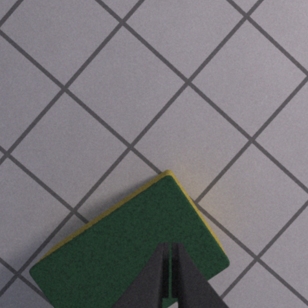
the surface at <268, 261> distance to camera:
22.6 cm
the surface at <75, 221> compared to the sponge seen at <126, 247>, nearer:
the sponge seen at <126, 247>
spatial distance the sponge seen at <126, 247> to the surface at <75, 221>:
5.7 cm
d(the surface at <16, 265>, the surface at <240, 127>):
18.4 cm
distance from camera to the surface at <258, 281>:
22.7 cm
